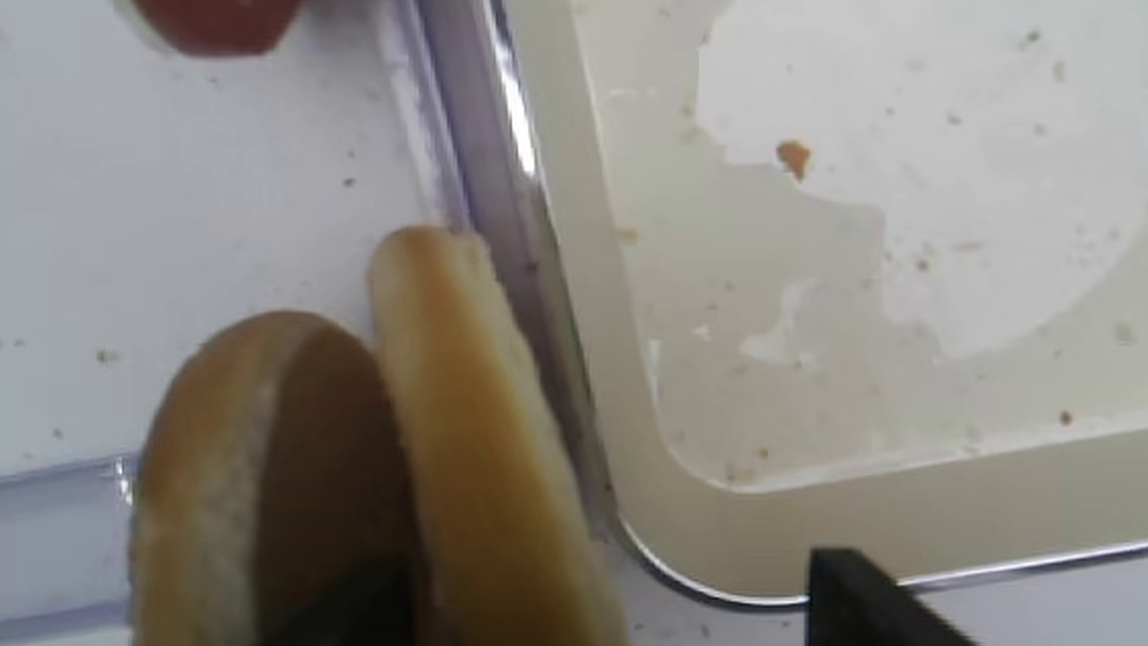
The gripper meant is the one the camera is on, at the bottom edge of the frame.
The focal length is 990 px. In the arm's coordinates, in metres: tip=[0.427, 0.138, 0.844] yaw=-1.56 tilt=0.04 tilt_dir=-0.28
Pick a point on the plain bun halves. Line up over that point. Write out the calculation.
Plain bun halves: pixel (502, 586)
Spot straight below the gripper: (611, 623)
Error right in the image ≈ -0.011 m
Error up in the image ≈ 0.019 m
Image right, in the arm's axes = (cos(yaw), sin(yaw)) = (cos(-1.56), sin(-1.56)) = (0.011, -1.000)
Image up, in the arm's axes = (-sin(yaw), cos(yaw)) = (1.000, 0.011)
Move = error right · image right + error up · image up = -0.011 · (0.011, -1.000) + 0.019 · (1.000, 0.011) = (0.019, 0.011) m
Goal = tip + move = (0.427, 0.138) + (0.019, 0.011) = (0.446, 0.149) m
Distance to move = √(0.019² + 0.011²) = 0.022 m
Lined up to begin with (within 0.02 m)? 0.022 ≥ 0.02, so no
